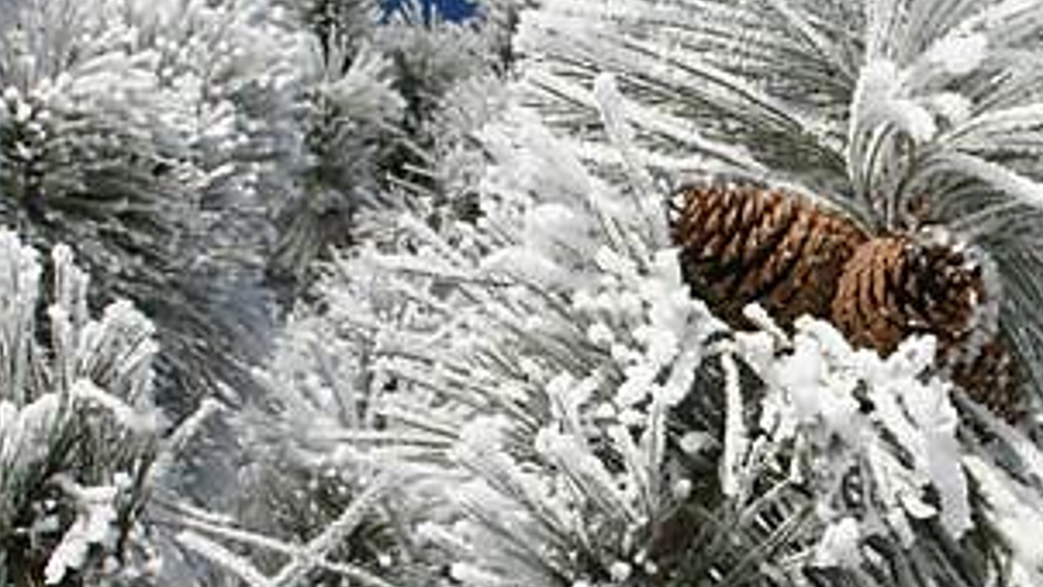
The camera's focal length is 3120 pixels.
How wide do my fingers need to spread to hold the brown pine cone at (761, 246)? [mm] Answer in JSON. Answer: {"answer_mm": 48}
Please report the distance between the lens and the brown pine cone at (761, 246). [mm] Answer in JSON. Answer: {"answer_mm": 1133}
